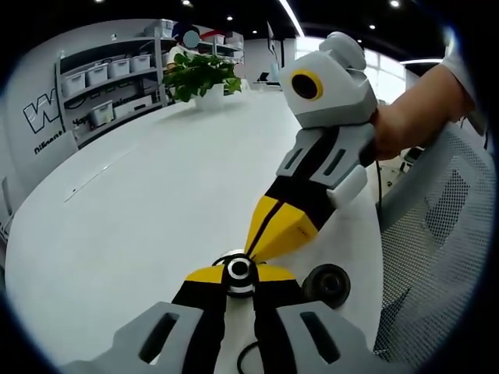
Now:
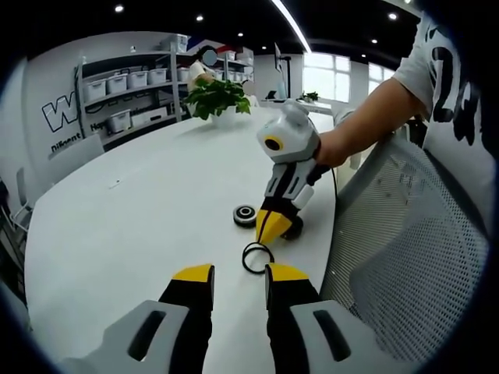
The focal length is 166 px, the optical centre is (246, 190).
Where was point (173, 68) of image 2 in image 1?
[157, 54]
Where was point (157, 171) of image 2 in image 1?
[117, 173]
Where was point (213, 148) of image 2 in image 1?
[192, 134]
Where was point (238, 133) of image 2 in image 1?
[226, 115]
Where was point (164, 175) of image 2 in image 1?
[123, 179]
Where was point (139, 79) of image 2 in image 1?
[120, 68]
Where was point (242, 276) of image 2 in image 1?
out of view
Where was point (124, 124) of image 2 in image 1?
[106, 116]
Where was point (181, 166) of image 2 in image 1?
[146, 162]
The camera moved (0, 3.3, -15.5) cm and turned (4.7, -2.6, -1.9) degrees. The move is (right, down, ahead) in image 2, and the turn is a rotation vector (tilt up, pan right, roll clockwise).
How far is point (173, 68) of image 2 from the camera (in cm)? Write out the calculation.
In image 1: (157, 54)
Lens distortion: too large to triangulate
Depth by eye ≈ 180.1 cm
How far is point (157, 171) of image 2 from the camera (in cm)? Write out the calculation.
In image 1: (117, 173)
Lens distortion: too large to triangulate
Depth by eye ≈ 45.5 cm
